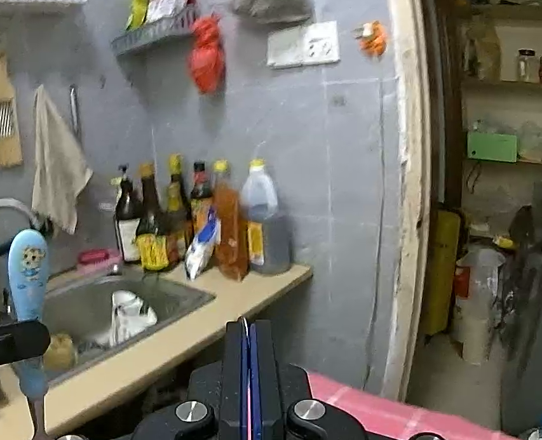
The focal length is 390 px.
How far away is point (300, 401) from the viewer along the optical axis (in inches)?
3.13

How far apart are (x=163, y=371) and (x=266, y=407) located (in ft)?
1.795

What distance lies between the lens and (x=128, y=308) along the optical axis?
0.801 metres

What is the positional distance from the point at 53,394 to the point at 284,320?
64.0cm

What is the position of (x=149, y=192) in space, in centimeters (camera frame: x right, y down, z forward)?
(-28.5, -6.7, 89.0)

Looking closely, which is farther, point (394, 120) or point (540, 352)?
point (540, 352)

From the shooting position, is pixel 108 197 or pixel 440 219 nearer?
pixel 108 197

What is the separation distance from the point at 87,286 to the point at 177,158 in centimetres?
41.5

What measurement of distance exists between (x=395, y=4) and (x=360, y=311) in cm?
66.7

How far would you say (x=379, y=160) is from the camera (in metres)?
0.765

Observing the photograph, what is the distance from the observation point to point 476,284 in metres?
1.501

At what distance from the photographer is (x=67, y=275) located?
917 mm

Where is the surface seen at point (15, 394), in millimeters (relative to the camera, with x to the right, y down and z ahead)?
(-382, 265, 454)

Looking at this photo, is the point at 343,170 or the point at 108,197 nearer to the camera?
the point at 343,170

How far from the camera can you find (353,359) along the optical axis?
2.974ft

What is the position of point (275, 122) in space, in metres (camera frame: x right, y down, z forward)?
(0.012, -0.222, 0.878)

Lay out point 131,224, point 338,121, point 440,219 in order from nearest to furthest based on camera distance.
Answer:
point 338,121, point 131,224, point 440,219

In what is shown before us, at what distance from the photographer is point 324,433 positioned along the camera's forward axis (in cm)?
7.0

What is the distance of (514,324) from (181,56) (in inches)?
62.99

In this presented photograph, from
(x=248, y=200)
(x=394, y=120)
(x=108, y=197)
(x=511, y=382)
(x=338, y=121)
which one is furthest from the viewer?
(x=511, y=382)

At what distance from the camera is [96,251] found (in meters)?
0.993

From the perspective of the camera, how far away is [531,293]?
3.706 ft

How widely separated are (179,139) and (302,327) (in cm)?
61.5
